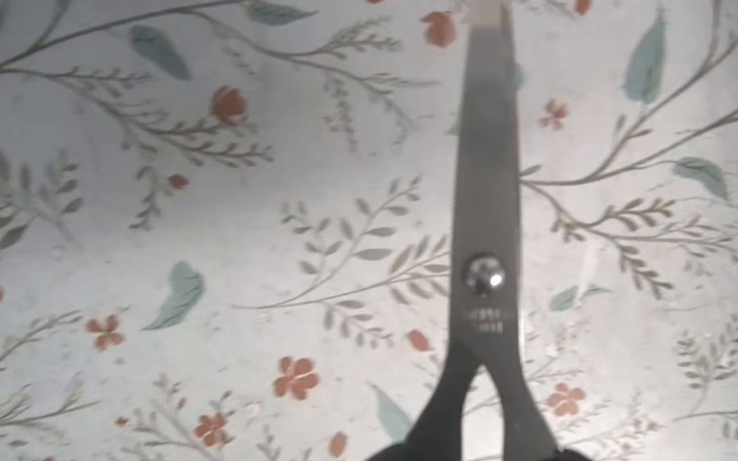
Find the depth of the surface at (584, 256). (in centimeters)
19.9 cm.
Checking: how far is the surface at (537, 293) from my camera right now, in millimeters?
201 mm.
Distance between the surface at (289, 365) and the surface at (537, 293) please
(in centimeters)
9.7 cm.
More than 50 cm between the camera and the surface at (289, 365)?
No.
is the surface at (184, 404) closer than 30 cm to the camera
Yes.
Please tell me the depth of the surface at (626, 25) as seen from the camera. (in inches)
7.6 in.
